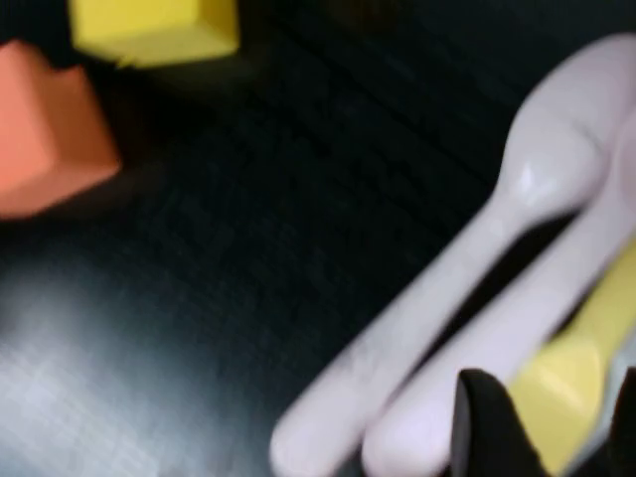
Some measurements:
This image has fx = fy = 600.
The z-distance from the camera to the spot at column 488, row 440 is 8.8 cm.
The z-distance from the camera to the spot at column 139, row 69 is 21.3 cm.
The z-distance from the camera to the spot at column 33, row 24 is 21.9 cm.
The z-distance from the camera to the spot at column 369, row 155 is 20.3 cm.
The z-distance from the camera to the spot at column 20, row 433 is 23.2 cm.
The z-distance from the camera to the spot at column 367, row 51 is 20.0 cm.
The spot at column 139, row 403 appears at a camera distance of 22.4 cm.
As the crow flies, the spot at column 139, row 403 to the spot at column 488, row 440 is 16.5 cm.
